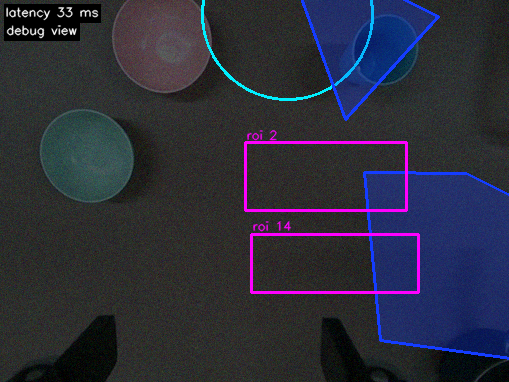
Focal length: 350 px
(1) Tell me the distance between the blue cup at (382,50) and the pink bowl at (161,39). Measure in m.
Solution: Around 0.322 m.
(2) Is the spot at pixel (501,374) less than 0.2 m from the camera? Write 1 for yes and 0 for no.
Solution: 0
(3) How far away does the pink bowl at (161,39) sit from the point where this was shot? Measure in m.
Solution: Around 0.512 m.
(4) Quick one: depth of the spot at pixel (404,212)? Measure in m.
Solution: Around 0.586 m.
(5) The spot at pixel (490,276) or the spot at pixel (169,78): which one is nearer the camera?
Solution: The spot at pixel (169,78).
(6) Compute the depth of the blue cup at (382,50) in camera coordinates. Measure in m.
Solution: Around 0.509 m.
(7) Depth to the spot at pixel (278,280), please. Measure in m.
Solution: Around 0.601 m.
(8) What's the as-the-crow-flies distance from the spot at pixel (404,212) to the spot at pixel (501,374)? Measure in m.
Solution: Around 0.288 m.
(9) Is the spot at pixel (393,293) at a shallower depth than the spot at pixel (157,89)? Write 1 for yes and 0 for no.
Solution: 0
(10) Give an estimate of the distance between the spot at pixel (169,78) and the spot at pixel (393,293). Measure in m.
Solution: Around 0.518 m.
